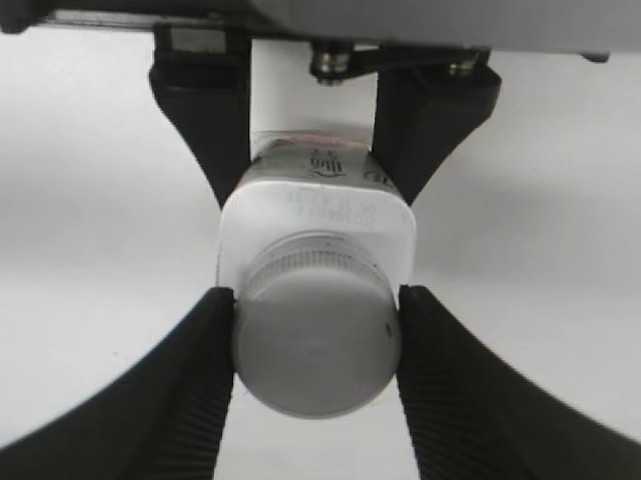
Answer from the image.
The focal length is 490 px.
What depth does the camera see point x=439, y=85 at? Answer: 12.7 cm
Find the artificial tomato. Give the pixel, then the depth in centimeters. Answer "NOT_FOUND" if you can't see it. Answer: NOT_FOUND
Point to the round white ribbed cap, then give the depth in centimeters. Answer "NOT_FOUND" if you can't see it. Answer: x=315, y=350, 10.9 cm
